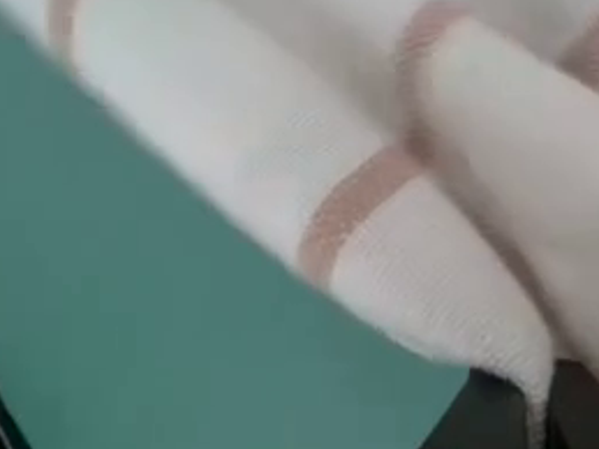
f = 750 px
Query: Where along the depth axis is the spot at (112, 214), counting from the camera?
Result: about 26.4cm
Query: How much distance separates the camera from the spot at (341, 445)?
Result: about 21.2cm
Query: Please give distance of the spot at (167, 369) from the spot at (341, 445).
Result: about 7.8cm
